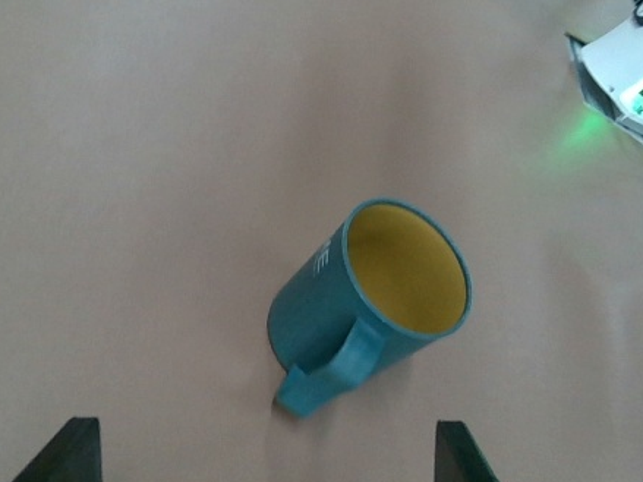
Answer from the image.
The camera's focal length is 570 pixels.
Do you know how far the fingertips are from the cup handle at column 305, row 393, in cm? approx 13.1 cm
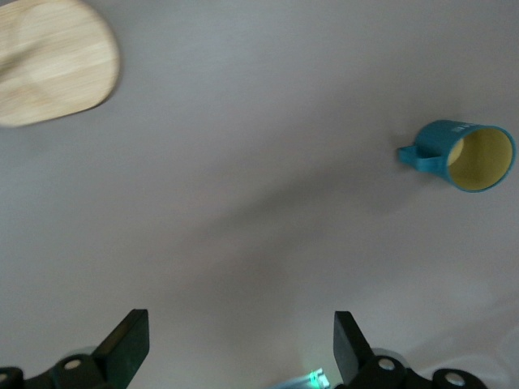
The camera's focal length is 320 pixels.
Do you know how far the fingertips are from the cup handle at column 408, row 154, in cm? approx 35.9 cm
